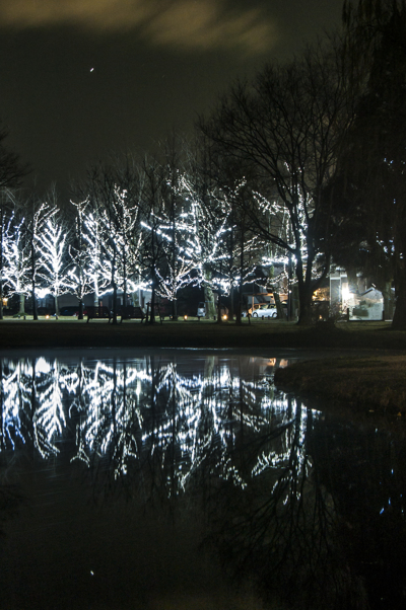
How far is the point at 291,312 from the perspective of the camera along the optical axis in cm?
7062

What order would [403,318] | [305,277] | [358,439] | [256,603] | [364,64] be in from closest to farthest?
[256,603] < [358,439] < [364,64] < [403,318] < [305,277]

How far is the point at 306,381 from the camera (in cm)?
1799

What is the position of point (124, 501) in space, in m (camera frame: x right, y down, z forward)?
(-0.70, 1.75, 7.65)

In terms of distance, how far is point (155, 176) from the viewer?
65.2m

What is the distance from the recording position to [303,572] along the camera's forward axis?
5.63 m

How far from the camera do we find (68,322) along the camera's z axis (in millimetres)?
69764

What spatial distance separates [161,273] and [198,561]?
6480 cm

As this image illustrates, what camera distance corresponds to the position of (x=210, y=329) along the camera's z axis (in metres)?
47.8

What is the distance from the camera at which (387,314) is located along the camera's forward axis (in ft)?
232

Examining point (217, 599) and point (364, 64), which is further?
point (364, 64)

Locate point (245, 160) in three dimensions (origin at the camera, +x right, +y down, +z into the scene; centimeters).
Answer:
(216, -745, 4524)

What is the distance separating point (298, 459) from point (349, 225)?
123ft

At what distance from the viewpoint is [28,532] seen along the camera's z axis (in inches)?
257

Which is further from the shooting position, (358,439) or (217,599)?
(358,439)

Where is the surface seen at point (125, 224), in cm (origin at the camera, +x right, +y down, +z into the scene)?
(-586, -608, 6548)

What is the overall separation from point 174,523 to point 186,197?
5644 cm

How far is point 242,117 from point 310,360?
76.5ft

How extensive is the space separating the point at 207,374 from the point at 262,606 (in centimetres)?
1700

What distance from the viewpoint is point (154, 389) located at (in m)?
17.9

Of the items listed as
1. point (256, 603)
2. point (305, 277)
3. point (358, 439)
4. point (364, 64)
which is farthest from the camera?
point (305, 277)

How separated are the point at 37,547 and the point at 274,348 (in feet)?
94.1
